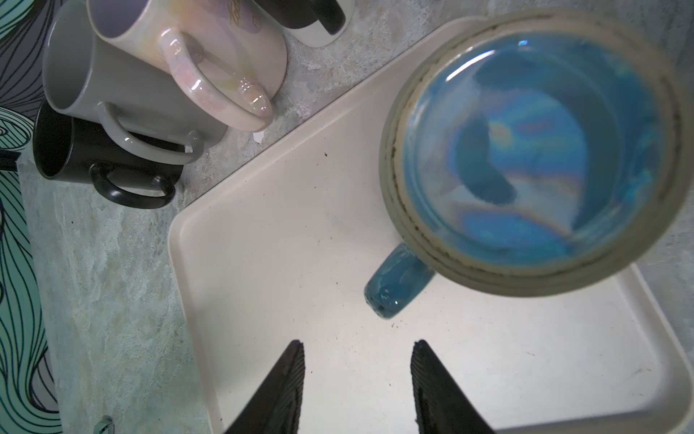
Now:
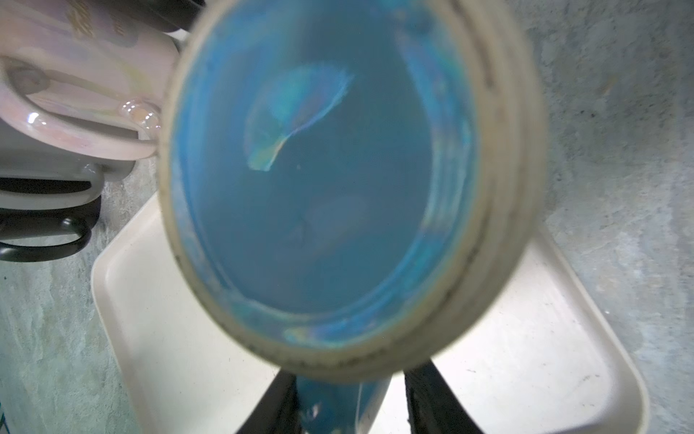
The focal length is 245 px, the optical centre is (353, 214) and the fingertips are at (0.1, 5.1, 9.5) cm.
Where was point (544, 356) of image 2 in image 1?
[601, 348]
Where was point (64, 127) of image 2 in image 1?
[212, 93]
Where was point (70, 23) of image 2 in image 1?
[229, 12]
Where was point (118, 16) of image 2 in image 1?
[255, 9]
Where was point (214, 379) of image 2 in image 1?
[275, 336]
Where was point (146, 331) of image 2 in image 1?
[212, 286]
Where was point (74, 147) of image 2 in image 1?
[209, 110]
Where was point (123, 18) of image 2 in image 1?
[258, 11]
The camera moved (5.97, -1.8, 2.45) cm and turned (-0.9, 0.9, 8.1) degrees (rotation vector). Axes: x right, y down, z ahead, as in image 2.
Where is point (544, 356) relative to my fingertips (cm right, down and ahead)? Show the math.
Match in image 1: (601, 348)
Lens distortion: small
Without the rotation = (601, 348) rotated by (0.9, -0.9, -8.1) degrees = (607, 306)
Shift in x = 607 - 544 = 63 px
Pixels from centre = 607 - 353 = 254 px
Depth = (focal length * move right - pixels from centre * move ahead) / shift = (245 * 5.97 - 254 * 2.45) / 63 = (1462.65 - 622.3) / 63 = 840.35 / 63 = 13.3 cm
Right of the camera: about 10.4 cm
Down from the camera: about 7.2 cm
From the fingertips = (right, down, depth) - fingertips = (10.4, 7.2, 13.3) - (0.1, 5.1, 9.5) = (10.3, 2.1, 3.8) cm
Would closing now pinch that exact spot? no
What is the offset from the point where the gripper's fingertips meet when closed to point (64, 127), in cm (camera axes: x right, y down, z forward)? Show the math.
Match in image 1: (212, 93)
Lens distortion: small
Without the rotation = (212, 93) rotated by (0.9, -0.9, -8.1) degrees = (190, 109)
Shift in x = 190 - 64 = 126 px
Pixels from centre = 190 - 353 = -163 px
Depth = (focal length * move right - pixels from centre * move ahead) / shift = (245 * 5.97 - (-163) * 2.45) / 126 = (1462.65 - (-399.35)) / 126 = 1862 / 126 = 14.8 cm
Right of the camera: about -17.5 cm
Down from the camera: about -4.9 cm
From the fingertips = (right, down, depth) - fingertips = (-17.5, -4.9, 14.8) - (0.1, 5.1, 9.5) = (-17.6, -10.0, 5.3) cm
Would closing now pinch that exact spot? no
